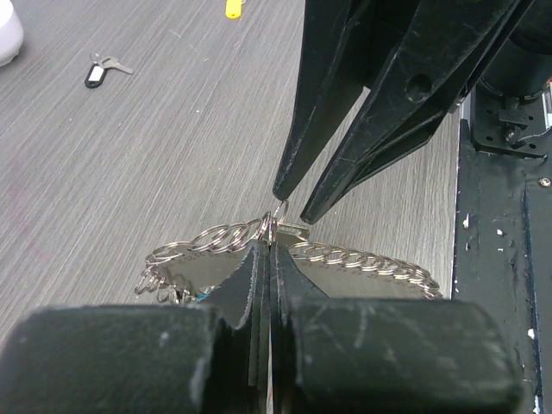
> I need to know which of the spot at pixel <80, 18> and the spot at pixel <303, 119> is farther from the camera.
The spot at pixel <80, 18>
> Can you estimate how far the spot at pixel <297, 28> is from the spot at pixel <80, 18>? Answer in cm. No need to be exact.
33 centimeters
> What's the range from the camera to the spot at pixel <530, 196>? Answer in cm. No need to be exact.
31 centimeters
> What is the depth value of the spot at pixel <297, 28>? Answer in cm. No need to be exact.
47 centimeters
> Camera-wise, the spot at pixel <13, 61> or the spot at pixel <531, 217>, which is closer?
The spot at pixel <531, 217>
